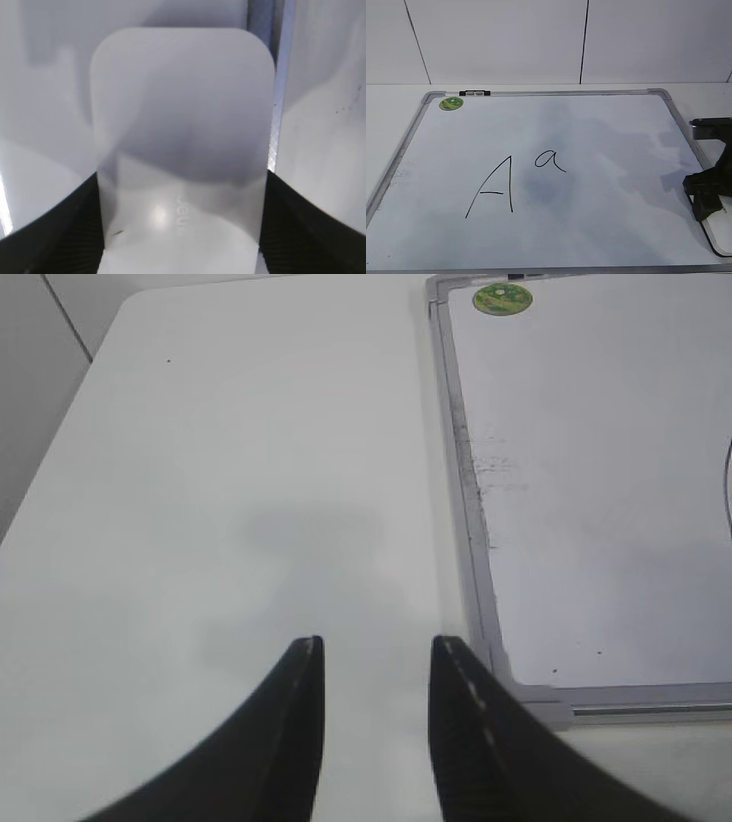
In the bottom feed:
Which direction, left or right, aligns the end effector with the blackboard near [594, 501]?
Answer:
Right.
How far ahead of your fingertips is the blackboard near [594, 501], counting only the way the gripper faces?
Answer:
~0.26 m.
